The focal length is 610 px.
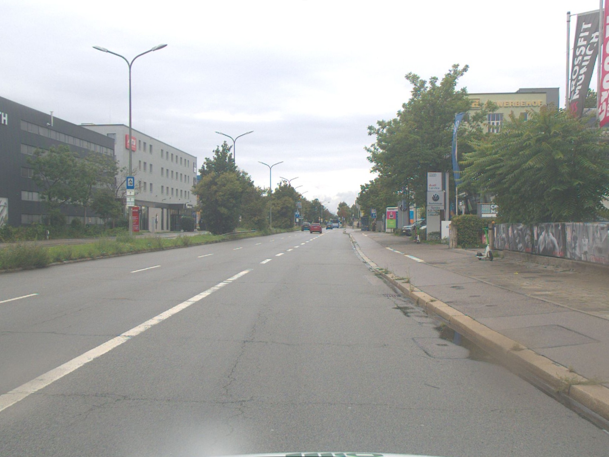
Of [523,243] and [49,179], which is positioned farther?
[49,179]

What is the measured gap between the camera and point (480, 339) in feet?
28.9

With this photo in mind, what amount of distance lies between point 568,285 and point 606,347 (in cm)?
713

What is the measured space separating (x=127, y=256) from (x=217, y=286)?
41.3 feet

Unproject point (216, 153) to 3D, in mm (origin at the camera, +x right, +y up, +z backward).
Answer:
(-7965, 6450, -55583)

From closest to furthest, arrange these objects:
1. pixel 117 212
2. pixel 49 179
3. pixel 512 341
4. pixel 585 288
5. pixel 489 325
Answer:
pixel 512 341
pixel 489 325
pixel 585 288
pixel 49 179
pixel 117 212

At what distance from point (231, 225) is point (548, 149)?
134 ft

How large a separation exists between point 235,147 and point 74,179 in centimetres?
1629

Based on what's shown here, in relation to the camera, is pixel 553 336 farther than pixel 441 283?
No

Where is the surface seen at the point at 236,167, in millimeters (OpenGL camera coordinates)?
(-6282, 5305, -56431)

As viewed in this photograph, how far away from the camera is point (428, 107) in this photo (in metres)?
41.1

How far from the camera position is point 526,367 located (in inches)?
277

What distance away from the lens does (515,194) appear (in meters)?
20.7

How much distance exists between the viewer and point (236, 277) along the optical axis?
1992cm

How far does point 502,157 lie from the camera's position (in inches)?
820

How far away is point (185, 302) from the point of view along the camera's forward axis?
520 inches

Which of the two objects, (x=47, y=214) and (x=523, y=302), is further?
(x=47, y=214)

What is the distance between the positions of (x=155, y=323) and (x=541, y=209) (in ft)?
43.3

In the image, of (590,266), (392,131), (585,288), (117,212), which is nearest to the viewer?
(585,288)

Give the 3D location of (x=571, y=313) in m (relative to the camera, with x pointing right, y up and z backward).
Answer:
(4.61, -1.41, -10.65)

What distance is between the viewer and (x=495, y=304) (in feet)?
38.4

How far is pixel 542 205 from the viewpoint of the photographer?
18.6 m

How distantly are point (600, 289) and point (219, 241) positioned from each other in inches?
1524
